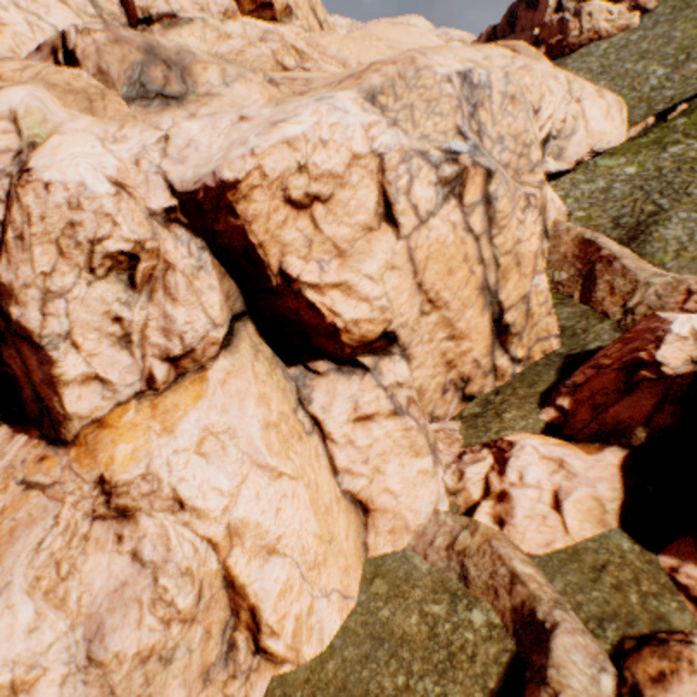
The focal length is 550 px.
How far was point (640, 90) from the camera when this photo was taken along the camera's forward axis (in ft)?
207

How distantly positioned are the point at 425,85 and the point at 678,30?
62.9 m

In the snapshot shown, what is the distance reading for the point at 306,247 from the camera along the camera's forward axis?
2075cm

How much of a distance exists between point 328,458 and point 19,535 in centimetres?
1112

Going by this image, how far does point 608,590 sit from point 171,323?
17.3 m

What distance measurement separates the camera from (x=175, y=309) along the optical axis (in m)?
19.7

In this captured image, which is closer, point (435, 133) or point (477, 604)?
point (477, 604)

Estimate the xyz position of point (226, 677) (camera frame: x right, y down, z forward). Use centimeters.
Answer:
(-374, 999, 1632)

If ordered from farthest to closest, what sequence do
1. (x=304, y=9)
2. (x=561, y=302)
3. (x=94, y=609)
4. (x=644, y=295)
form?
(x=304, y=9) → (x=561, y=302) → (x=644, y=295) → (x=94, y=609)

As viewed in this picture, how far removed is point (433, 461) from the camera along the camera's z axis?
74.3 feet

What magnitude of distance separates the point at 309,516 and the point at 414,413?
617 cm

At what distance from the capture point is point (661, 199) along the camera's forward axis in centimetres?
3783

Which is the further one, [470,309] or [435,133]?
[470,309]

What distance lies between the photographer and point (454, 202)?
2344cm

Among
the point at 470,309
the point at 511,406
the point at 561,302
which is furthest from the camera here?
the point at 561,302

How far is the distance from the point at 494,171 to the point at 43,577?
22267mm

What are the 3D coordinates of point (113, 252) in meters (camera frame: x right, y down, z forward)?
(-8.39, -3.39, 18.85)

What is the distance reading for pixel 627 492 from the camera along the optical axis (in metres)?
21.7

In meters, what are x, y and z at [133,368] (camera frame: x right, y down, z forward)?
(-7.98, 0.74, 19.66)

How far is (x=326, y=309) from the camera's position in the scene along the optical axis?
20.9 m

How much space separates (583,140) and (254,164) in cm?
3674

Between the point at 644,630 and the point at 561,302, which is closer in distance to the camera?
the point at 644,630

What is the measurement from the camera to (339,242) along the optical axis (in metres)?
21.4
